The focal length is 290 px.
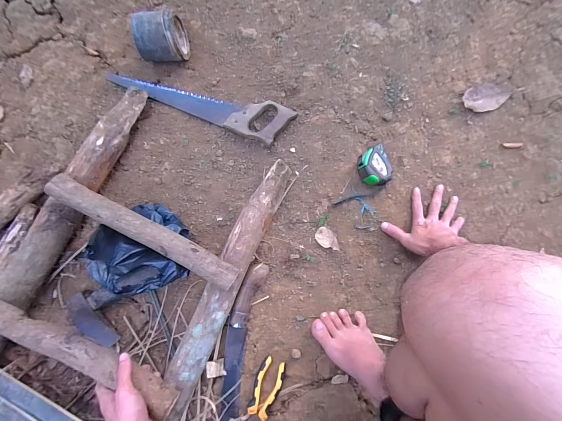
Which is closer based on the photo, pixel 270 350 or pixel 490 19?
pixel 270 350

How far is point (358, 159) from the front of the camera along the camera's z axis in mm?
625

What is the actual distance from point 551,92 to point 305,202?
23.89 inches

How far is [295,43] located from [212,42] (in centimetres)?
19.1

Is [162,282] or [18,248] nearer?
[162,282]

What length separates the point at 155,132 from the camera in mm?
635

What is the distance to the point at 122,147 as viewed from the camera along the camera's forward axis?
0.61 m

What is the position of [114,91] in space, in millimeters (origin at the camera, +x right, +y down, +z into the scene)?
(-372, -267, 653)

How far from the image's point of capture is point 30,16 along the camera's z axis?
687 mm

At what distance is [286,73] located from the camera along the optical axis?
0.66m

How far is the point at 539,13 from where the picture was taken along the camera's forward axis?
2.284ft

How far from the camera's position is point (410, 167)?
0.65m

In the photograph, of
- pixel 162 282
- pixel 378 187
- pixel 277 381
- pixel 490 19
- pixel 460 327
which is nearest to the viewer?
pixel 460 327

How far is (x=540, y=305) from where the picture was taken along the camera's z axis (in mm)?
124

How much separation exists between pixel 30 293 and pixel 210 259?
368 mm

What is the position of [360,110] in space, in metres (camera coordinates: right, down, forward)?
(0.180, -0.227, 0.659)

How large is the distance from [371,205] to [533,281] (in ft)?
1.66

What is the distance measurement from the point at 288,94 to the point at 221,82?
0.15 meters

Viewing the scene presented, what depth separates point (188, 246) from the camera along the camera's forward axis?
1.655 feet

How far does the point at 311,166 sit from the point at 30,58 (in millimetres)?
695

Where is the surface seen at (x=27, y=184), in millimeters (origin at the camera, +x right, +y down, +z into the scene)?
(-512, -53, 588)

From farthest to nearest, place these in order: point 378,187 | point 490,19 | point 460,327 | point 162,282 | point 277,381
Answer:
1. point 490,19
2. point 378,187
3. point 277,381
4. point 162,282
5. point 460,327

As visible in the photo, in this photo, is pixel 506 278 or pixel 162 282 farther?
pixel 162 282
